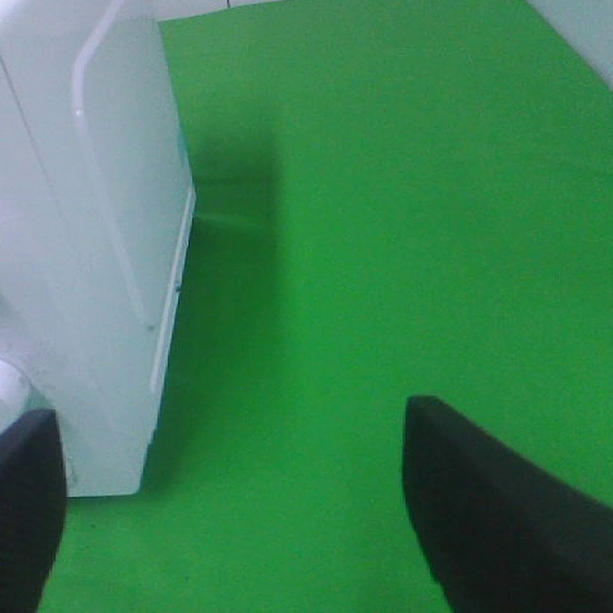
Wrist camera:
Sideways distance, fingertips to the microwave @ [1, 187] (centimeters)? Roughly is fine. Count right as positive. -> -7
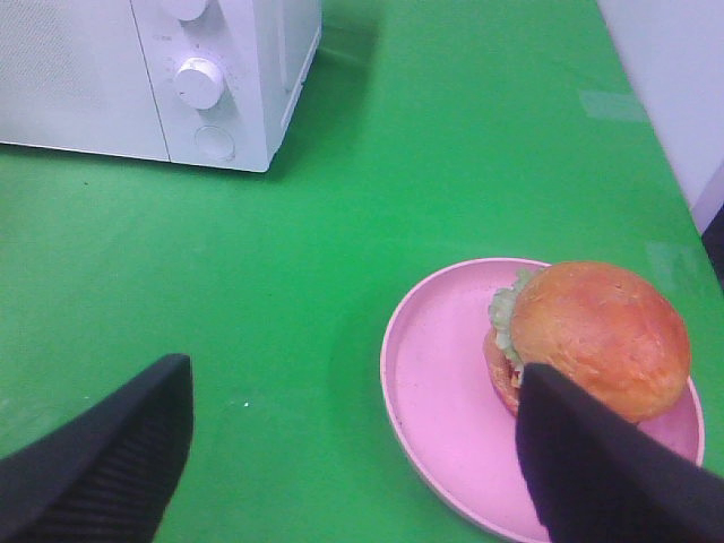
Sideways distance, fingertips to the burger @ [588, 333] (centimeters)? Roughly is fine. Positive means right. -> 13
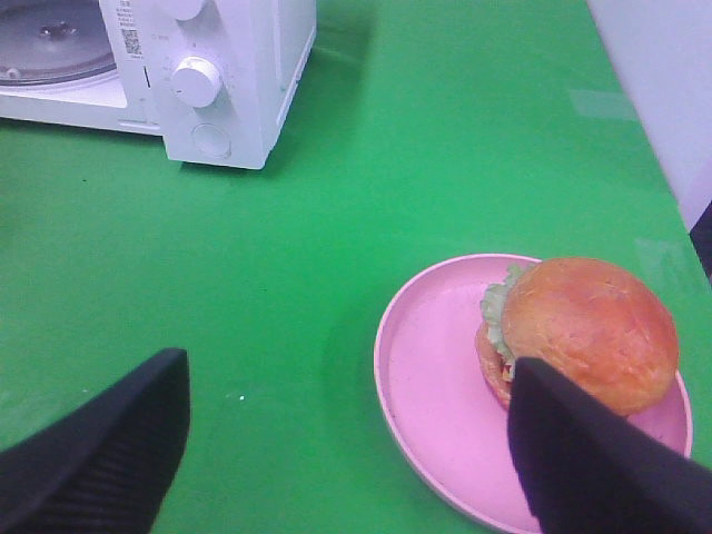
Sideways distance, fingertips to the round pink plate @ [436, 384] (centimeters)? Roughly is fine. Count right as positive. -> 6
